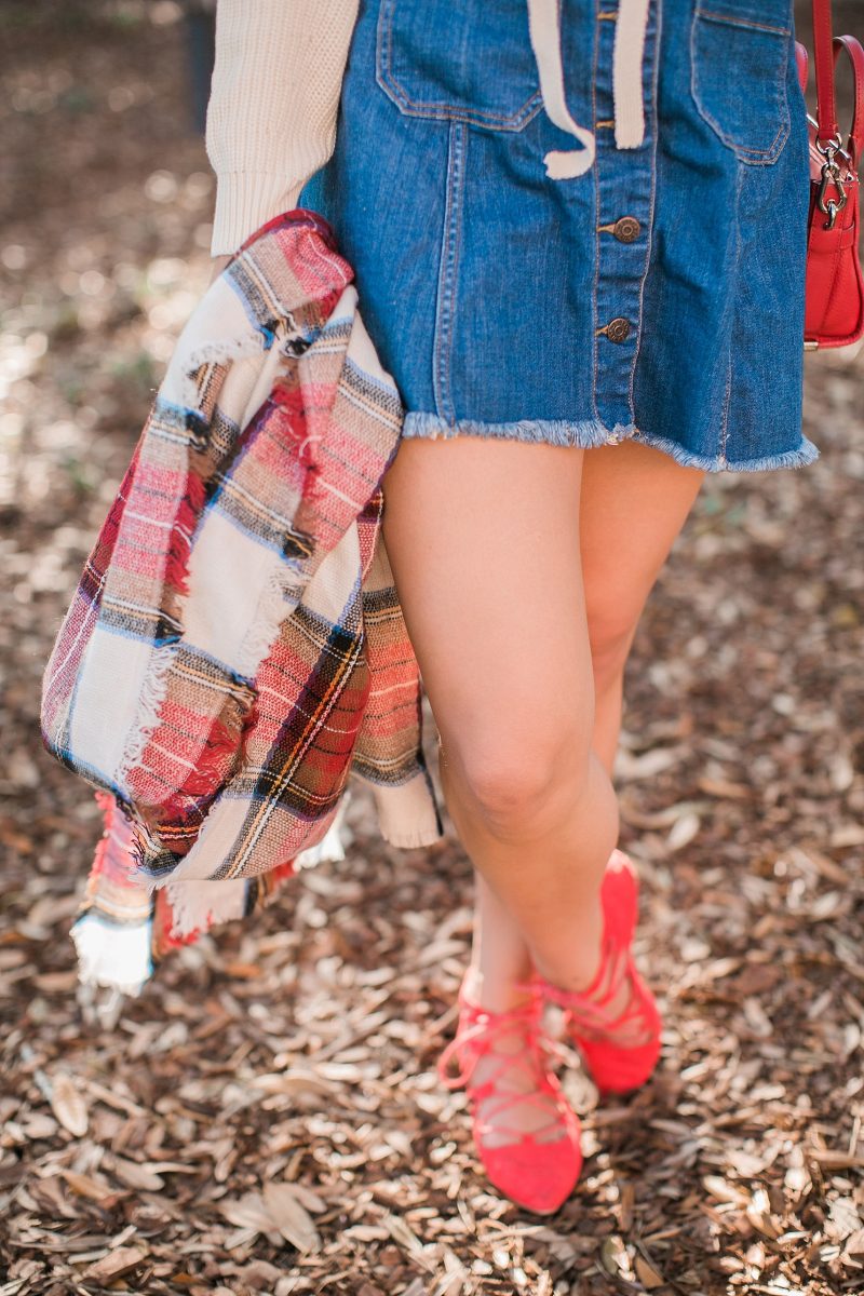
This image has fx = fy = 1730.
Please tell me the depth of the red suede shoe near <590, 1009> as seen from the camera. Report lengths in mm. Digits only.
1725
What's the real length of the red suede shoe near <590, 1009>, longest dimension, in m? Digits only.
0.251
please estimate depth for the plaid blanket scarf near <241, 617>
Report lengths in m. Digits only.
1.383
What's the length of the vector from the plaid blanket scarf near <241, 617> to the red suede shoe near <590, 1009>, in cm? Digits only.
60.2
